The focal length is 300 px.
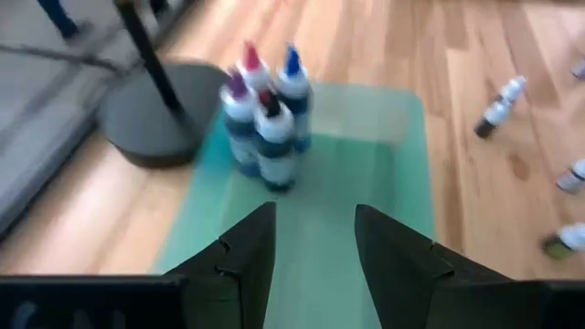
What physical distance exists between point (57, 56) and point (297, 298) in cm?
244.0

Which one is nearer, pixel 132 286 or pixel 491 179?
pixel 132 286

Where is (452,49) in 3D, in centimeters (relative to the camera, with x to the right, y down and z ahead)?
(23.3, -17.3, 43.2)

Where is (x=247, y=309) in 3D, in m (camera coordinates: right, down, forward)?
(-0.010, 0.030, 0.062)

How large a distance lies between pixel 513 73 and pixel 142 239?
1.636 ft

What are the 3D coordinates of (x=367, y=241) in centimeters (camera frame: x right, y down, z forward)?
(2.3, 2.3, 9.3)

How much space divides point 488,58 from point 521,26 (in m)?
0.112

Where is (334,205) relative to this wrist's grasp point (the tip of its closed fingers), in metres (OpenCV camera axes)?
(0.029, 0.018, 0.183)

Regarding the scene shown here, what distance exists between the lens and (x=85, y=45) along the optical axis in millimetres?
2017

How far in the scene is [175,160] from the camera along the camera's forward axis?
0.306 metres

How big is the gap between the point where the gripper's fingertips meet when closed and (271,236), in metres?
0.028

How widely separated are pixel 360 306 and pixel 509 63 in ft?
1.307

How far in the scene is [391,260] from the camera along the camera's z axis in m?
0.078

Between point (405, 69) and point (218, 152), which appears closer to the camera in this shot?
point (218, 152)

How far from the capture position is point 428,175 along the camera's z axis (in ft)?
1.017

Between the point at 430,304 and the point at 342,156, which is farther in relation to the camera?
the point at 342,156

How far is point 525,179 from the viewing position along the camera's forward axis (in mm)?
305

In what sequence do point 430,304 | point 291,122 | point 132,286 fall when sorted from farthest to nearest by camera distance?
1. point 291,122
2. point 430,304
3. point 132,286

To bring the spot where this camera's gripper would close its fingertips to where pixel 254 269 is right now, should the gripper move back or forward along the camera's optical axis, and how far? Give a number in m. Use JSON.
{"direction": "back", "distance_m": 0.042}

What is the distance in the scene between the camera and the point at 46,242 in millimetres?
275

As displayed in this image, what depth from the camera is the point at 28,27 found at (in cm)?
214.5

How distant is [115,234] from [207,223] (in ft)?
0.287

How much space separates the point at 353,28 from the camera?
46.9 centimetres

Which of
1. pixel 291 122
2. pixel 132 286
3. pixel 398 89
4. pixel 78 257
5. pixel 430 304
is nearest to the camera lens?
pixel 132 286

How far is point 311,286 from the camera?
0.249 meters

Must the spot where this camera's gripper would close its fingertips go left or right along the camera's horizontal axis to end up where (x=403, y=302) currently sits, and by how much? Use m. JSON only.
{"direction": "right", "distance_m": 0.017}

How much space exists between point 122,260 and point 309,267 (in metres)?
0.168
